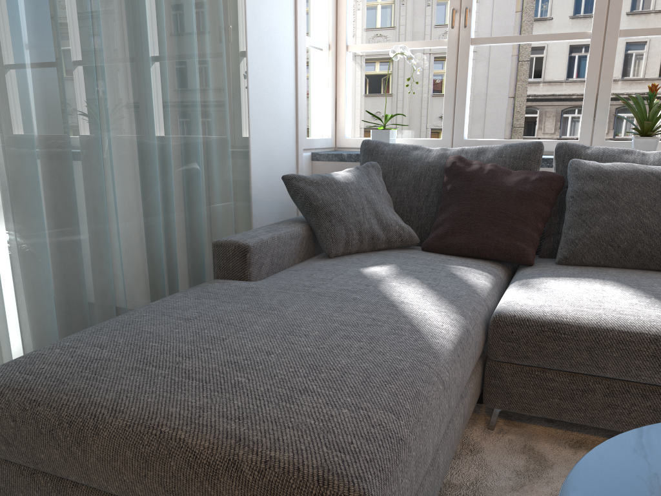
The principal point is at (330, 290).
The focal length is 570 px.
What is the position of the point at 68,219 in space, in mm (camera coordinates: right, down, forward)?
(-771, -209, 1681)

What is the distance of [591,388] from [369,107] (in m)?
62.7

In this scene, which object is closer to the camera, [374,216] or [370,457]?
[370,457]

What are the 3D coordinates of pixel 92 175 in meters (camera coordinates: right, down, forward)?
(-0.73, -0.35, 1.74)

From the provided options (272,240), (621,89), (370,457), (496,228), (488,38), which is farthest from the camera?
(621,89)

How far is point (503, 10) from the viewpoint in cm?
5272

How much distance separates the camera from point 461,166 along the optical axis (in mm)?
2400

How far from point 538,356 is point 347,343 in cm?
65

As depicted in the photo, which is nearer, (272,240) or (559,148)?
(272,240)

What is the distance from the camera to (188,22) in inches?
81.4

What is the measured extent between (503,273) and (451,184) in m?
0.46

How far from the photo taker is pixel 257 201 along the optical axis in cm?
265

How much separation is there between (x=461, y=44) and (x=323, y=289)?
185cm

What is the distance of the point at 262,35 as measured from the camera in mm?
2520

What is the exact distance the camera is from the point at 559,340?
162 centimetres

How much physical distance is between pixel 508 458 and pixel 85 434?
1.16 metres

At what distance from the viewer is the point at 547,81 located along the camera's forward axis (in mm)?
53174

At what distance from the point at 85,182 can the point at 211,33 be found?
2.82ft

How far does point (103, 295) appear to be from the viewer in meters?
1.84

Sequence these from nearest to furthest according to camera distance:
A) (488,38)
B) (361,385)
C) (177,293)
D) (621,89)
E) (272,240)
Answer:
(361,385) < (177,293) < (272,240) < (488,38) < (621,89)

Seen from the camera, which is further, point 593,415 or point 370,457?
point 593,415

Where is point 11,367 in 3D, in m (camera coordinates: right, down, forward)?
(-0.70, 0.17, 1.26)

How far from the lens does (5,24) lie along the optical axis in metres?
1.44
